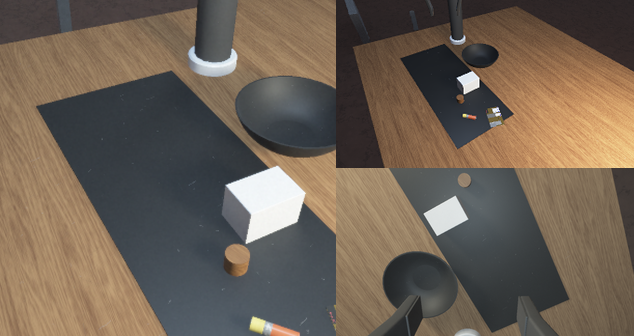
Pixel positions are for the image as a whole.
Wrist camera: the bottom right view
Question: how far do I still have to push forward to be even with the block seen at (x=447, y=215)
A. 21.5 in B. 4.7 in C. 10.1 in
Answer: C

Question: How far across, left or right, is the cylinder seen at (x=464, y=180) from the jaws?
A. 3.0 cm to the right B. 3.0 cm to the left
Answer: B

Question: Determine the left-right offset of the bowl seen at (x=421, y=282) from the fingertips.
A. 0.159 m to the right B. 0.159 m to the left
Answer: B

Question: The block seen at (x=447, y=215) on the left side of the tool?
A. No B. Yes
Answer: B

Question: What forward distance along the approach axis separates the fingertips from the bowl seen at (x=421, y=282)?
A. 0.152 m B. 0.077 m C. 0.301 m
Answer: C

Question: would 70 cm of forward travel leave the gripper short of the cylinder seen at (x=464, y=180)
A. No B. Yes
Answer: A

